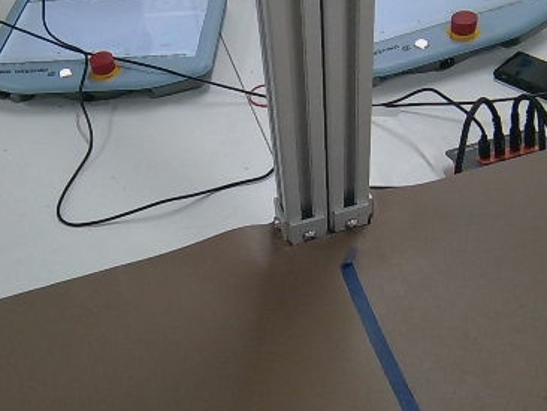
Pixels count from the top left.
pixel [438, 293] depth	19 in.
pixel [304, 163] distance to camera	18 in.
pixel [384, 157] z-depth	28 in.
